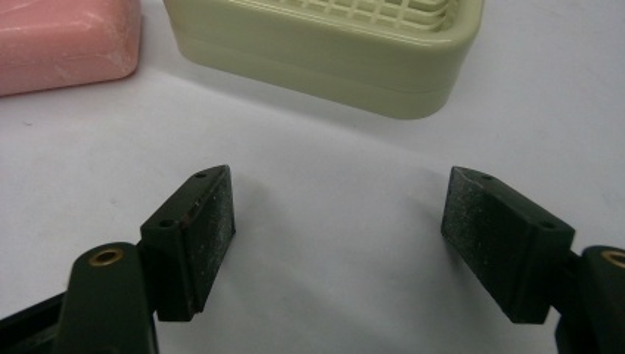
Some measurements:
The estimated depth of the soap dish seen at 332,44 from the camera is 11 cm.
The range from the camera to the soap bar seen at 67,40 is 11 cm.
The distance from the camera to the point at 124,74 comes out to 13 cm.
Going straight from the point at 124,74 to the soap bar seen at 67,40 covers 2 cm.
Measured from the camera, the point at 507,220 is 7 cm away.
Comparing how far the point at 285,105 and the point at 456,258 are from the camera, the farther is the point at 285,105.
The depth at the point at 344,288 is 10 cm.
In this image, the depth of the point at 183,78 is roughly 14 cm.
